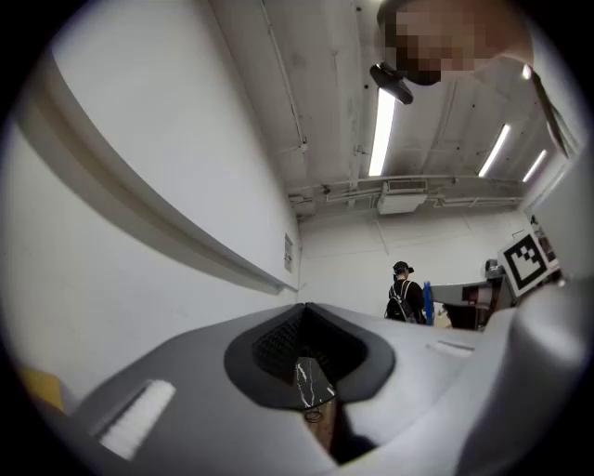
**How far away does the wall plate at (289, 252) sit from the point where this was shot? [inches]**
85.1 inches from the camera.

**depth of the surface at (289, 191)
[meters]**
Around 2.301 meters.

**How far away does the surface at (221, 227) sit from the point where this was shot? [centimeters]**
The depth is 75.4 centimeters.

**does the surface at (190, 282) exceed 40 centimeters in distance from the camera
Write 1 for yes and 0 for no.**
1

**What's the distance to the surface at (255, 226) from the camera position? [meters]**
Estimated at 1.181 meters.

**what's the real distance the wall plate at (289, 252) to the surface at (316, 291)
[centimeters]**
Roughly 88.6 centimeters in a straight line.

